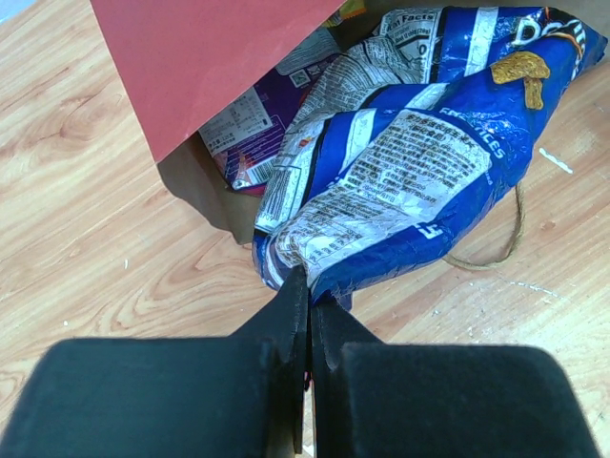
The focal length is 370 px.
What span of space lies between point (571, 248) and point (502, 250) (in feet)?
0.139

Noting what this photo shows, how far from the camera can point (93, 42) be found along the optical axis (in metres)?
0.342

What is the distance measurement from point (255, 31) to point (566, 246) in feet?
0.755

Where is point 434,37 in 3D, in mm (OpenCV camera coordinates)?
(74, -116, 220)

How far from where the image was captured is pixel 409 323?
0.803 ft

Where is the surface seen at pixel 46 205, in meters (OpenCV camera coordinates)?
(-0.223, -0.023, 0.310)

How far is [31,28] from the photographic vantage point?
0.357 metres

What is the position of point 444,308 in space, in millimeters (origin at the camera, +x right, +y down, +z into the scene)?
(88, 50, 243)

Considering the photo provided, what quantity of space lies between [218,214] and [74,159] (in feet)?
0.541

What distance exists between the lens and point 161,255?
283mm

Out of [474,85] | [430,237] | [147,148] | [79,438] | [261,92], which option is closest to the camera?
[79,438]

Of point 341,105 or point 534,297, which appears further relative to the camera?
point 534,297

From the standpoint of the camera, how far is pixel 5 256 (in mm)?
305

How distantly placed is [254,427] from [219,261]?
25.0cm

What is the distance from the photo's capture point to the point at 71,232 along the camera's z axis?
301 mm

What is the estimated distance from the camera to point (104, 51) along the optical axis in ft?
1.107

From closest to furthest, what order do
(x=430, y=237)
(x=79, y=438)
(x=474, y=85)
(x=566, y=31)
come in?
(x=79, y=438) < (x=430, y=237) < (x=474, y=85) < (x=566, y=31)

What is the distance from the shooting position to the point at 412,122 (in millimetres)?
159

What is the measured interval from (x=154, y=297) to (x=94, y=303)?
50 millimetres

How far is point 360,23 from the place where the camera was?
291 millimetres

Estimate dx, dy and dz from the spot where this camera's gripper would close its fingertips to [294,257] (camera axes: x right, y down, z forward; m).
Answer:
(-0.005, -0.010, -0.019)

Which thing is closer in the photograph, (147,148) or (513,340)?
(513,340)

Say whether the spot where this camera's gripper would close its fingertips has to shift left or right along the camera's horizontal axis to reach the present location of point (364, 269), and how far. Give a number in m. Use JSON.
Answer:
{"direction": "right", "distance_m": 0.018}

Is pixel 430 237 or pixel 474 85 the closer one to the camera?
pixel 430 237

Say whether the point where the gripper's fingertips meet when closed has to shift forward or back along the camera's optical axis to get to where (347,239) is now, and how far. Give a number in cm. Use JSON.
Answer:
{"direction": "back", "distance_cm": 2.3}

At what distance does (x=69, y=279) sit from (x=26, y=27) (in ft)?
0.855

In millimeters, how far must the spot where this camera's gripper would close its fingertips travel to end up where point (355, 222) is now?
33
